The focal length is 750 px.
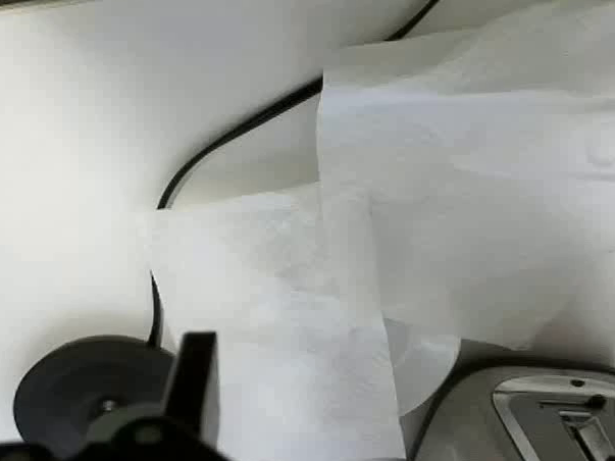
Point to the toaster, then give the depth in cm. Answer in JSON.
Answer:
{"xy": [468, 454], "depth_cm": 56.5}

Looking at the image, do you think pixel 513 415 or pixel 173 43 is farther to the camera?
pixel 513 415

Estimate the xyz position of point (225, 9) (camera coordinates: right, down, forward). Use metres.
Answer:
(-0.047, -0.126, 0.435)

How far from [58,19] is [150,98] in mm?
67

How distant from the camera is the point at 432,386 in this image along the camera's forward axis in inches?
23.88

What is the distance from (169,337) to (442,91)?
0.26 meters

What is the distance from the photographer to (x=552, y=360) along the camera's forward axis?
0.62 metres

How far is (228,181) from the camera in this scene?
0.49 meters

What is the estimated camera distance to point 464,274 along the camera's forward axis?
0.55 meters

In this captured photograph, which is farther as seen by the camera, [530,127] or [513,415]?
[513,415]

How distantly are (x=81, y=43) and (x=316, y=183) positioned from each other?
0.17 meters

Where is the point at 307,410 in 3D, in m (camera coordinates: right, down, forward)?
(0.000, 0.145, 0.595)

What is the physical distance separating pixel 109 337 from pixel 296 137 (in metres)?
0.20

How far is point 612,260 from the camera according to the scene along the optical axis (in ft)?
1.86

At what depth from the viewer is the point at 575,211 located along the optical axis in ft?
1.74

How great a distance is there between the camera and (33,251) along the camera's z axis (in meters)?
0.50

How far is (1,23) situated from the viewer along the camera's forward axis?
1.389 feet
